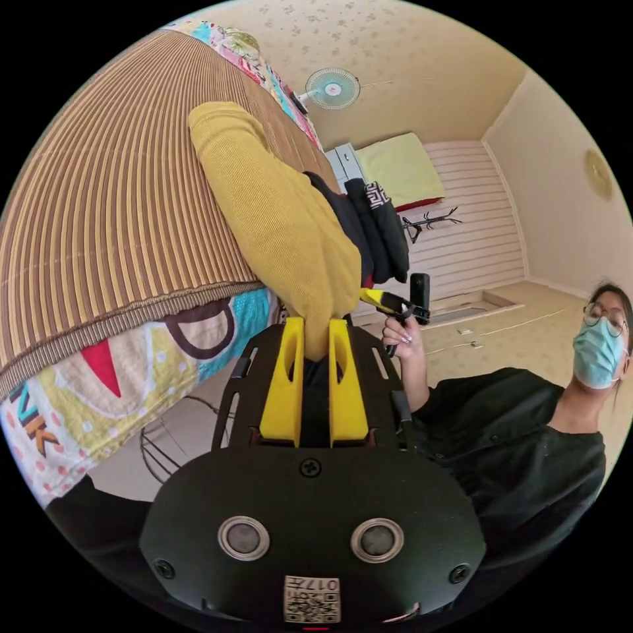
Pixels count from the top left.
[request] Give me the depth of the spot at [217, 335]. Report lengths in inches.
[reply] 9.2 inches
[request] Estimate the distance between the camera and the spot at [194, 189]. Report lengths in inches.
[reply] 6.7 inches
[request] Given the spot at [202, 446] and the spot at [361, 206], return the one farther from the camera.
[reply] the spot at [202, 446]
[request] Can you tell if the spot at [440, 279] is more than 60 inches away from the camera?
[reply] yes
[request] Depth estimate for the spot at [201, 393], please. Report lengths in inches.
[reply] 38.0 inches
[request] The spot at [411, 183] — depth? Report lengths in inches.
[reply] 92.6 inches
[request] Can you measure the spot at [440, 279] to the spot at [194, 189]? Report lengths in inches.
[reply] 157.0 inches
